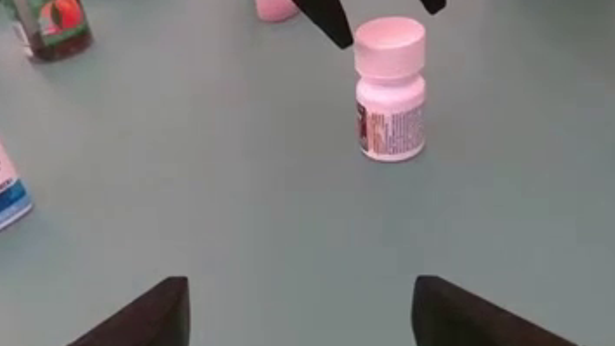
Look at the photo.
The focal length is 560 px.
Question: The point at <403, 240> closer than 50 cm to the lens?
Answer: Yep.

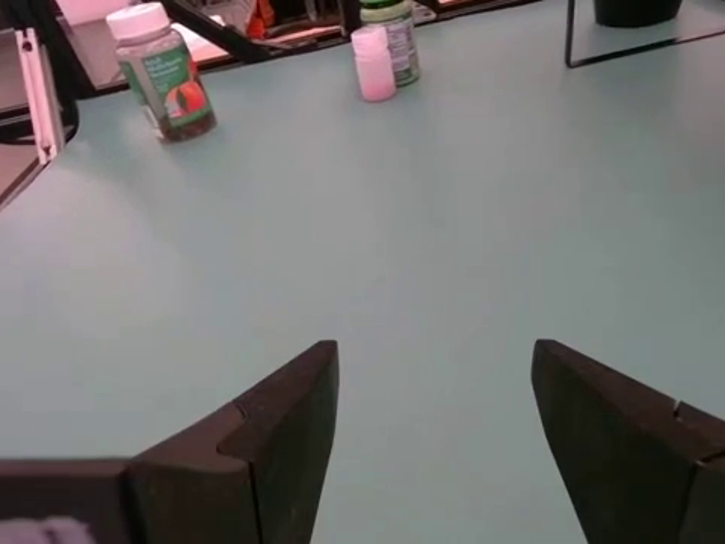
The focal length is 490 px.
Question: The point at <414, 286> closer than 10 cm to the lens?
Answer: Nope.

